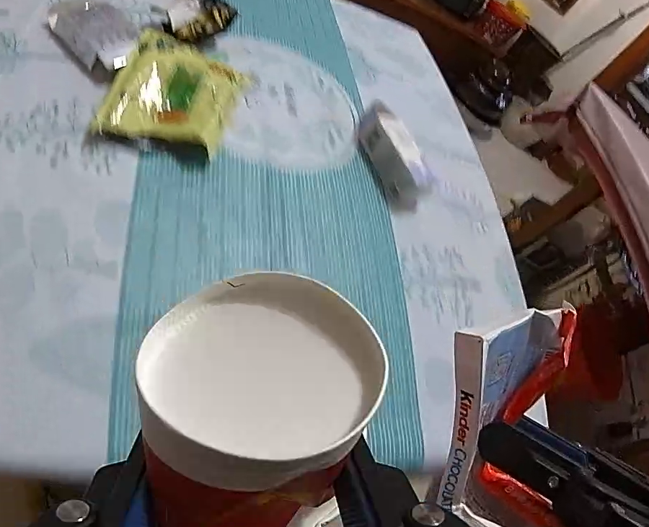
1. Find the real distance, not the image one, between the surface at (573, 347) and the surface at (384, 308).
1.134 m.
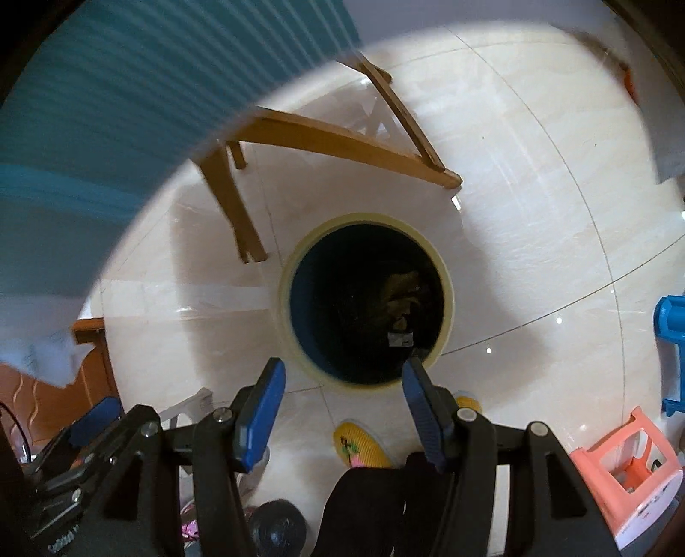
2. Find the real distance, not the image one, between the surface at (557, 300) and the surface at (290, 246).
0.643 m.
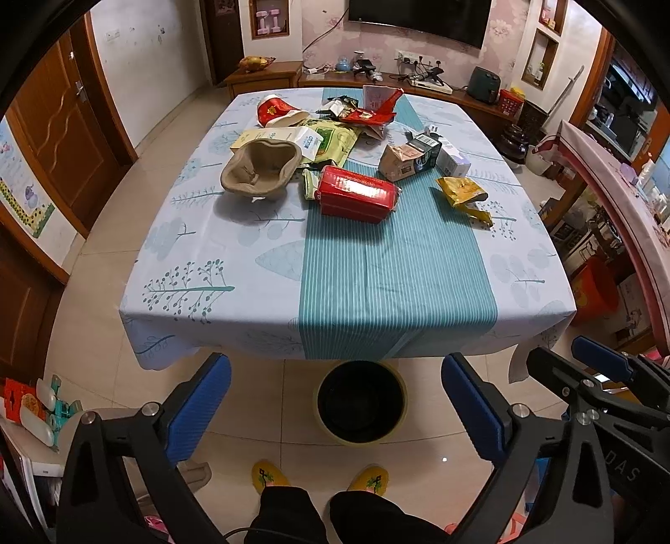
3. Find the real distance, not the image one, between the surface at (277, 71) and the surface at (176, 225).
1.565 m.
